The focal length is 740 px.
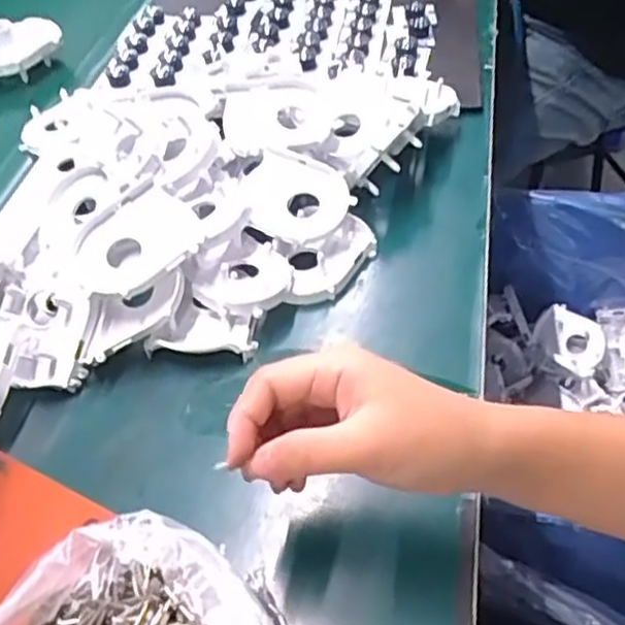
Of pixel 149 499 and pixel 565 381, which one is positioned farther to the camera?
pixel 565 381

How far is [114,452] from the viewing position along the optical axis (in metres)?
0.429

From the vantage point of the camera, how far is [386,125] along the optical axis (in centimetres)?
55.7

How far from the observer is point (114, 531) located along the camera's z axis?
30.4 cm

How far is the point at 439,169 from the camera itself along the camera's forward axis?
1.979 feet

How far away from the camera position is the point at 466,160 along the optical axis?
595 mm

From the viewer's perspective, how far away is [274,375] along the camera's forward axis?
32.4 cm

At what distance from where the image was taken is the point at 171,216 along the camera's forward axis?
19.11 inches

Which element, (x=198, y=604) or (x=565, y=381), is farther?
(x=565, y=381)

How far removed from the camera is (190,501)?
0.408 m

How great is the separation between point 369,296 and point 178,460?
0.167 meters

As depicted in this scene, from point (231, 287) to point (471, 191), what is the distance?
210 mm

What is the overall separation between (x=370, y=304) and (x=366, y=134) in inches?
5.73

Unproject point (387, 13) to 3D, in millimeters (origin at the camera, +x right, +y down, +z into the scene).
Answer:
(75, -301, 737)

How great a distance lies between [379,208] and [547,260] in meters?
0.333

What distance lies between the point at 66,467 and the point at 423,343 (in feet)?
0.734

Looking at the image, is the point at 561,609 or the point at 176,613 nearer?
the point at 176,613

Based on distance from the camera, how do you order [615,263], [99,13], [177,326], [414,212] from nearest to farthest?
1. [177,326]
2. [414,212]
3. [615,263]
4. [99,13]

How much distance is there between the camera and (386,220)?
56.3cm

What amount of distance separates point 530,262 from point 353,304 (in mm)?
400

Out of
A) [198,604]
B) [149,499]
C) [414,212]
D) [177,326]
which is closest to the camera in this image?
[198,604]

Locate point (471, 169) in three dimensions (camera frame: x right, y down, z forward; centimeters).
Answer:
(12.7, -11.4, 58.4)

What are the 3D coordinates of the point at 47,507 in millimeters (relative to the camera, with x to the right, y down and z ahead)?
(-118, 87, 334)
